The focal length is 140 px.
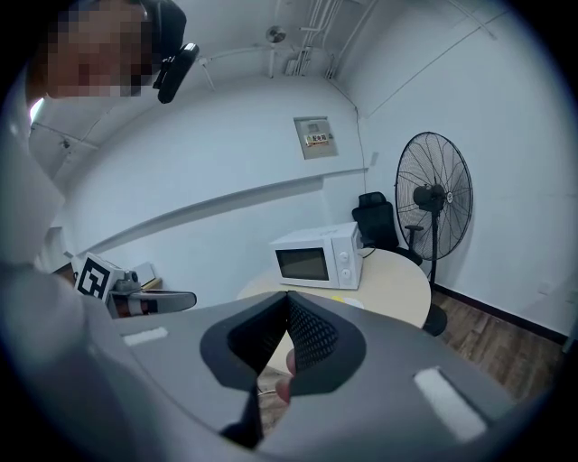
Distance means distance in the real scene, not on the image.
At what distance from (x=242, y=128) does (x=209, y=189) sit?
31.24 inches

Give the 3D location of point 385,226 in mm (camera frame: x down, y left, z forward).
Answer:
(-3, -1143, 1412)

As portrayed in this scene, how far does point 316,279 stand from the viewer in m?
0.625

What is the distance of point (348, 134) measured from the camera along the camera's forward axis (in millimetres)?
1477

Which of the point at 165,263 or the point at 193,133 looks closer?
the point at 193,133

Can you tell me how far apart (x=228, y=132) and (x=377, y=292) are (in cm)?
192.0

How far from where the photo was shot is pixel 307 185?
5.205 feet

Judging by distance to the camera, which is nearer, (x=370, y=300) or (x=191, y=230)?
(x=370, y=300)

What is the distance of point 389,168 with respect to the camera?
1.270m

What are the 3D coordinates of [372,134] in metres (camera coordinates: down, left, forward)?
(-1.142, -1.039, 1.333)

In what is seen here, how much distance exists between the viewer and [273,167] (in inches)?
55.30

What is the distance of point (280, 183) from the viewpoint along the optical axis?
149.5cm

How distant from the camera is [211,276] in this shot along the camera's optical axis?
5.039 feet

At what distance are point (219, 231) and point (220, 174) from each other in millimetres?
653

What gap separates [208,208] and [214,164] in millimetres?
520

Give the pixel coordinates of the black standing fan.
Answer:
(433,198)

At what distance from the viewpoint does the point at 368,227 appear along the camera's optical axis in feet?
4.813

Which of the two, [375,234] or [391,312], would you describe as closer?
[391,312]
